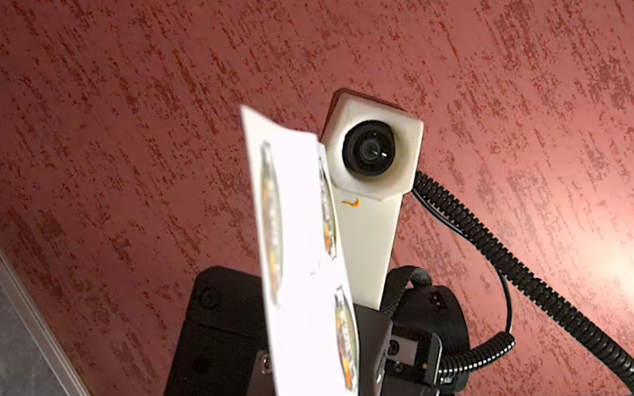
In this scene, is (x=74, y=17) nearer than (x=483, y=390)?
Yes

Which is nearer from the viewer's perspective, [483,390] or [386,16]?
[386,16]

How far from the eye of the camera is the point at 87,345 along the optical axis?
770mm

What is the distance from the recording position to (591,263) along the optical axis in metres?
0.758

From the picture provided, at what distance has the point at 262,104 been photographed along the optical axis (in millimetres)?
717

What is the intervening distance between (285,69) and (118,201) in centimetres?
28.7

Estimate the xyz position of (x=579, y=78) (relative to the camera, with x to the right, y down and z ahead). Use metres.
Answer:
(0.347, -0.148, 0.715)

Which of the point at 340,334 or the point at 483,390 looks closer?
the point at 340,334

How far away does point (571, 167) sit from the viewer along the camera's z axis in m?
0.735

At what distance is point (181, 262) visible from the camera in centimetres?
75.2

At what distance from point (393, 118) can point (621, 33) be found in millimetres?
655

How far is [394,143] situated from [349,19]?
0.540 metres

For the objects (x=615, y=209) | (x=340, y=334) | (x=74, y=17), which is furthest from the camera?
(x=615, y=209)

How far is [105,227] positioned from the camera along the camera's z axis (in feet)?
2.435

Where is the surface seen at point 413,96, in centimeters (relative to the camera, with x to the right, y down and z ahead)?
(12.9, -12.7, 71.7)

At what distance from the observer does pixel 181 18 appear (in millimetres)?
698

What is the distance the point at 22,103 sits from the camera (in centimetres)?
71.3

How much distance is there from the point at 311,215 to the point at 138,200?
2.195ft

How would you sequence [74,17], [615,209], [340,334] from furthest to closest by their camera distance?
[615,209] > [74,17] > [340,334]

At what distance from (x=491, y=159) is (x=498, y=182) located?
33 mm

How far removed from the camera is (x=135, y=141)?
723 mm

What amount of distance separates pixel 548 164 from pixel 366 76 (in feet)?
0.896

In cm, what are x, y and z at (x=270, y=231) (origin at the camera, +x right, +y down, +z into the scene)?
(-0.8, 0.5, 9.0)
